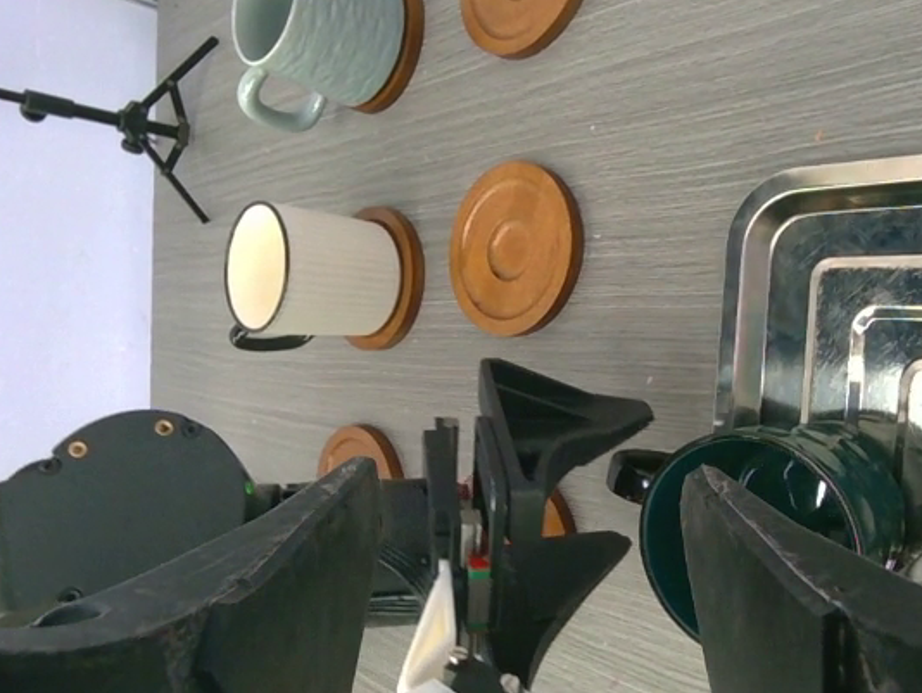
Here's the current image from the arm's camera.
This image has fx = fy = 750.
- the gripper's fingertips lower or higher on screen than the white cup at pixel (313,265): lower
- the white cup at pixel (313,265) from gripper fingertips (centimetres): 38
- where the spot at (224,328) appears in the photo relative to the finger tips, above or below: above
